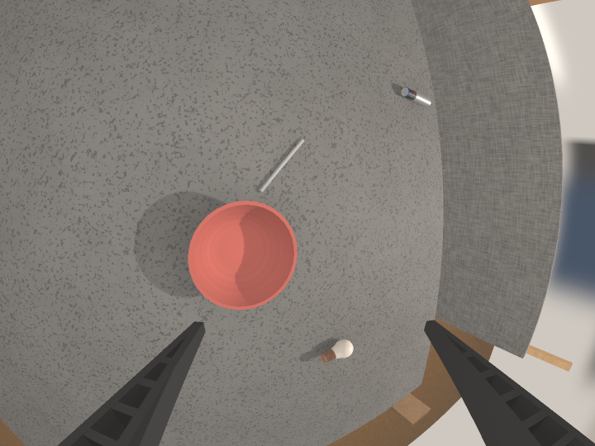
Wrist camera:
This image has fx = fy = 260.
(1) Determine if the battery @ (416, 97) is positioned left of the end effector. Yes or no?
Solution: no
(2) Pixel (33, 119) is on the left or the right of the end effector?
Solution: left
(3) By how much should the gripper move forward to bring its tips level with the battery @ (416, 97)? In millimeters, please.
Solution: 221 mm
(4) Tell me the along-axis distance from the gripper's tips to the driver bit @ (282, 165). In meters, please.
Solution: 0.145 m
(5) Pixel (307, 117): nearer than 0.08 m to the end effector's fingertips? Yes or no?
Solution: no
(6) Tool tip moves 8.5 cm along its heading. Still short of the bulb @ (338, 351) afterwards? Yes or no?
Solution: yes
